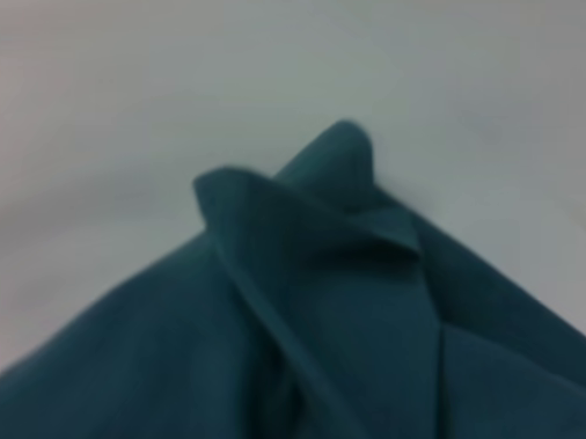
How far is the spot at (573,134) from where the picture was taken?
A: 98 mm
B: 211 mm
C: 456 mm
C: 456 mm
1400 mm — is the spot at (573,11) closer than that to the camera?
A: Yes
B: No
A: Yes
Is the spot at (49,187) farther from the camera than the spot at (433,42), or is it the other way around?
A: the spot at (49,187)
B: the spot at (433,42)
B: the spot at (433,42)
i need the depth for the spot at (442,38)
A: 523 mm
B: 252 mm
A: 523 mm
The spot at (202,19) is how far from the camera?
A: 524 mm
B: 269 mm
A: 524 mm
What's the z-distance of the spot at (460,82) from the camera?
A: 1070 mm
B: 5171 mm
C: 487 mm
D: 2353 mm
C: 487 mm
